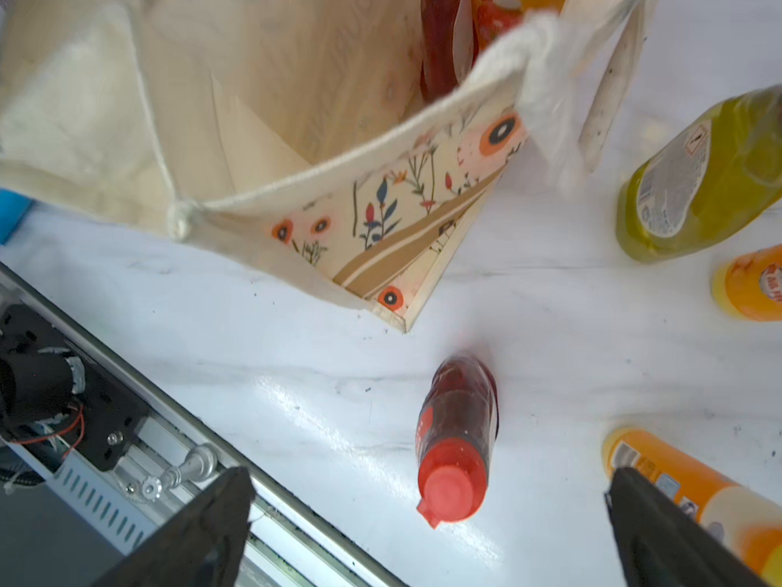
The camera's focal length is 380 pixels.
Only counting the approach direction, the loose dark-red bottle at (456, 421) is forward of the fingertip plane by 0.081 m.
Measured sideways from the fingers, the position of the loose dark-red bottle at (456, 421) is 0.013 m to the right.
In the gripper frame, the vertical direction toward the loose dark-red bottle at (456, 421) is down.
